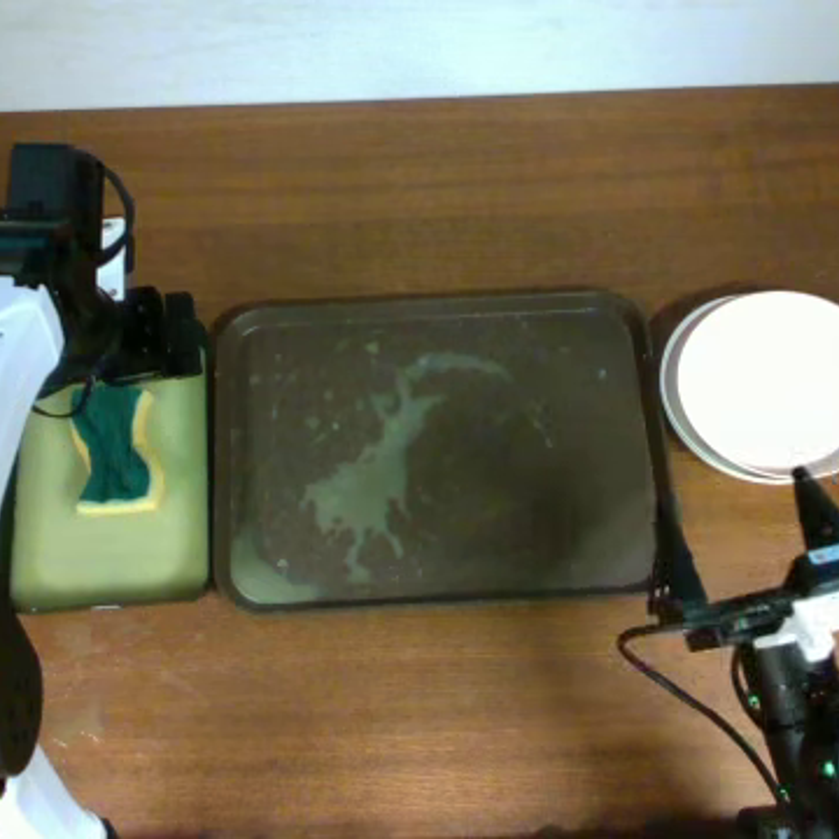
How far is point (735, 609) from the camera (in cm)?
65.9
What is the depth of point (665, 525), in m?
0.701
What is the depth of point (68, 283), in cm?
60.2
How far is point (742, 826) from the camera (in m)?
0.731
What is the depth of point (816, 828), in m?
0.624
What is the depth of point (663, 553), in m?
0.711
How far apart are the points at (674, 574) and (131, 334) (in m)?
0.411
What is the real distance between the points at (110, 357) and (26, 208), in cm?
12.9
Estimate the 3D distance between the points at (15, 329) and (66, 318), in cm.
6.1
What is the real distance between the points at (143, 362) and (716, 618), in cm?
42.7
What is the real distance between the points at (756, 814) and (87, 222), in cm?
58.5
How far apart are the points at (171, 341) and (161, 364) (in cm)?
3.0
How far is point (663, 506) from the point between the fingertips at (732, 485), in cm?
5.2
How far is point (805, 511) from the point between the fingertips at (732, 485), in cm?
5.6
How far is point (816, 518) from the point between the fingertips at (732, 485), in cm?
6.3
